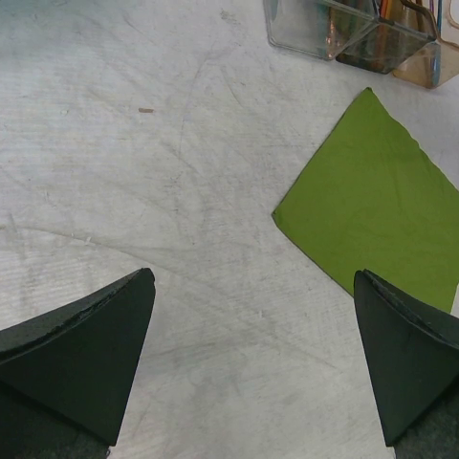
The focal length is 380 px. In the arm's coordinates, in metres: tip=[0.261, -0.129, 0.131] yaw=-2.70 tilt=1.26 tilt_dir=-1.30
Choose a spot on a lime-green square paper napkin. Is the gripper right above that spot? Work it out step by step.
Lime-green square paper napkin: pixel (370, 206)
Spot straight below the gripper: (176, 310)
Error right in the picture ≈ 0.173 m
Error up in the picture ≈ 0.109 m
Picture right, in the arm's axes = (cos(yaw), sin(yaw)) = (cos(-2.70), sin(-2.70)) = (-0.904, -0.427)
Picture up, in the arm's axes = (-sin(yaw), cos(yaw)) = (0.427, -0.904)
Move = error right · picture right + error up · picture up = 0.173 · (-0.904, -0.427) + 0.109 · (0.427, -0.904) = (-0.110, -0.172) m
Goal = tip + move = (0.261, -0.129) + (-0.110, -0.172) = (0.151, -0.301) m
Length of the move = √((-0.110)² + (-0.172)²) = 0.204 m
Lined up (within 0.02 m)? 0.204 ≥ 0.02, so no
